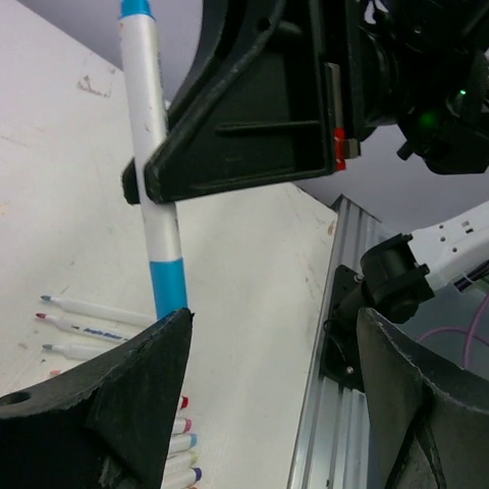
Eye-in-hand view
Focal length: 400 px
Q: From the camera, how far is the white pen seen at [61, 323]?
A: That's 351 mm.
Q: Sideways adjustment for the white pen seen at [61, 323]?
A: I'd say 205 mm to the left.
